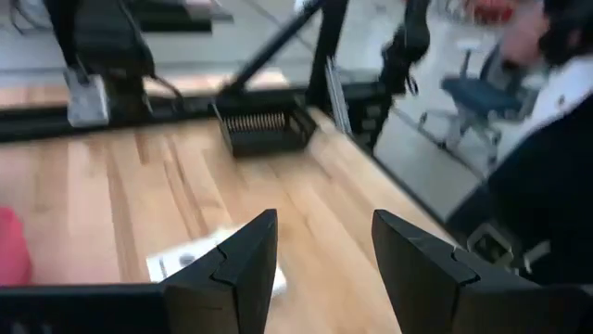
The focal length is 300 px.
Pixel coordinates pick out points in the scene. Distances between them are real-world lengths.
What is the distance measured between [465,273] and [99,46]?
487mm

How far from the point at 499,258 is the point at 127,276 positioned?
43.7 centimetres

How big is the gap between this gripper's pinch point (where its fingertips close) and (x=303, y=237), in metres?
0.288

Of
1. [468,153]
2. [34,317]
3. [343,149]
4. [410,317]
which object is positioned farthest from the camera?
[468,153]

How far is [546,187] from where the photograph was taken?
37.3cm

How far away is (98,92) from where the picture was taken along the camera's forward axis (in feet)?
1.462

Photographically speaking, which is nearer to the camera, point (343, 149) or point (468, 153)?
point (343, 149)

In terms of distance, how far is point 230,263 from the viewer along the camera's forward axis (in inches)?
2.58

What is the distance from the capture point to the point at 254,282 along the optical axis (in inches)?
2.82

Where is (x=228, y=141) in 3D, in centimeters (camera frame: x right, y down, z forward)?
(-11.0, -4.4, 46.8)

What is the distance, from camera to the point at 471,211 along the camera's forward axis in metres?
0.422

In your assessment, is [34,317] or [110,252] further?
[110,252]

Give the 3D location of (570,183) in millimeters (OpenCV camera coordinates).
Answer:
(327, 16, 357)

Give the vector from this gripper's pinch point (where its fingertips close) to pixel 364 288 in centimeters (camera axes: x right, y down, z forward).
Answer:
(6.6, 11.9, 23.9)

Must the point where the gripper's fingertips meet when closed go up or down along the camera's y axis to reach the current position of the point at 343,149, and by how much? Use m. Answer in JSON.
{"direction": "up", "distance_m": 0.056}

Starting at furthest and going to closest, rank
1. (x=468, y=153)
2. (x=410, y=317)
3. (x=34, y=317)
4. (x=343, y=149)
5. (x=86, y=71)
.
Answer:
(x=468, y=153) > (x=343, y=149) > (x=86, y=71) > (x=410, y=317) > (x=34, y=317)

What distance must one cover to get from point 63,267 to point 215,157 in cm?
23.7

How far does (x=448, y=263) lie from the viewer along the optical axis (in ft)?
0.216

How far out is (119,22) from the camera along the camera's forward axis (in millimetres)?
404

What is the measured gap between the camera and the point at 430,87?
2562 millimetres

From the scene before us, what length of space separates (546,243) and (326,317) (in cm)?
30.8

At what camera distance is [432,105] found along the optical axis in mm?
2525

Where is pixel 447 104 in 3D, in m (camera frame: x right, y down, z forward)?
(1.203, -0.532, 2.425)

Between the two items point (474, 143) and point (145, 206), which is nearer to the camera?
point (145, 206)

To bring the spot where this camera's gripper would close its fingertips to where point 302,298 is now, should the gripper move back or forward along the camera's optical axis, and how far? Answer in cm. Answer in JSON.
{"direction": "forward", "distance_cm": 21.8}

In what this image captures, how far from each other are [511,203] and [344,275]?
24.8 centimetres

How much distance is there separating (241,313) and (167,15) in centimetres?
91.3
